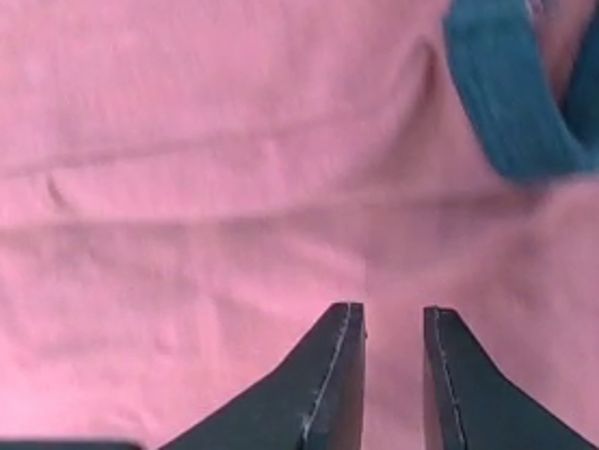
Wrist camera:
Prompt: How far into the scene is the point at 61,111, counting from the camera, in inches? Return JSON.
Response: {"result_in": 7.2}

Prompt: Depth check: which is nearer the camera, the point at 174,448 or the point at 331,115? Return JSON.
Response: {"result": "point at 174,448"}

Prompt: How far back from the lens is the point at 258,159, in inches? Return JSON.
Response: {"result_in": 7.0}

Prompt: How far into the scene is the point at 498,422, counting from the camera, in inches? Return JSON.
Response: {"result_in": 3.6}

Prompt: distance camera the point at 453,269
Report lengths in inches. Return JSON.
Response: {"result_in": 7.2}

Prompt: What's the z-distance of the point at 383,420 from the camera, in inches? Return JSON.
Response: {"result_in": 7.8}

